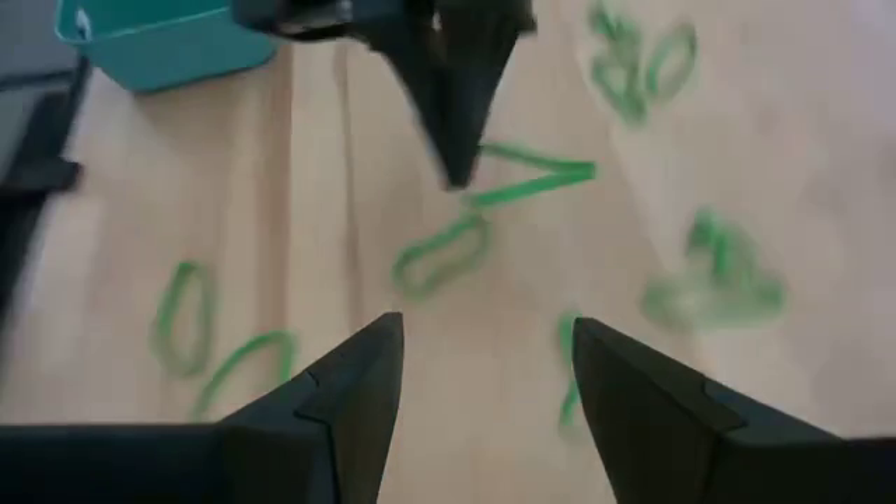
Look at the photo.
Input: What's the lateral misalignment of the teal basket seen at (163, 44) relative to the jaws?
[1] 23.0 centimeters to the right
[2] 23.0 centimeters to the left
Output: 2
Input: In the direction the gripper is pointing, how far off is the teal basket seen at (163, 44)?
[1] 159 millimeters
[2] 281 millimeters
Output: 2
